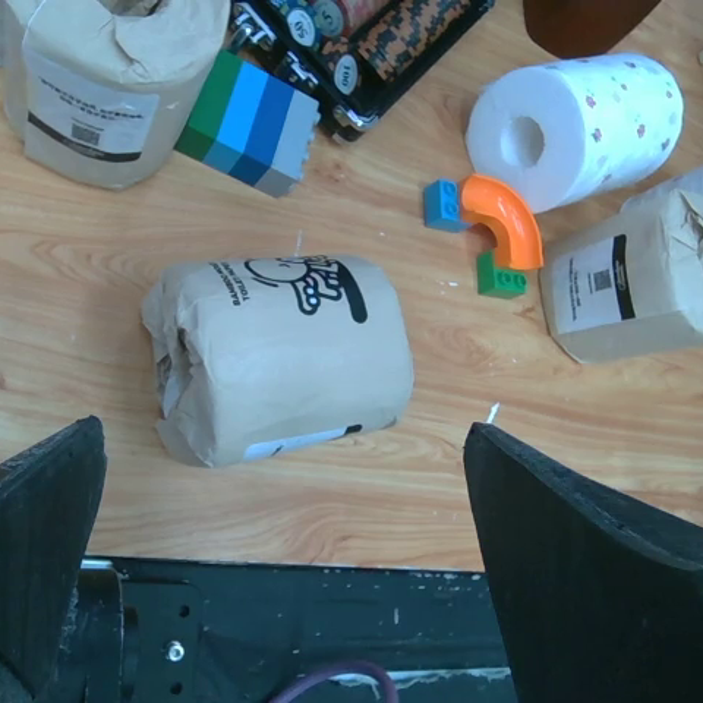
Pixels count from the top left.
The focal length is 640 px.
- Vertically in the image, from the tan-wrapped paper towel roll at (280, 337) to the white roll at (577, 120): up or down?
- up
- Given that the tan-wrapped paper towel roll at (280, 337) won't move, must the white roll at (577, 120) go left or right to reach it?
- left
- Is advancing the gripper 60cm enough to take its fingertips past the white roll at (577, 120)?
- yep
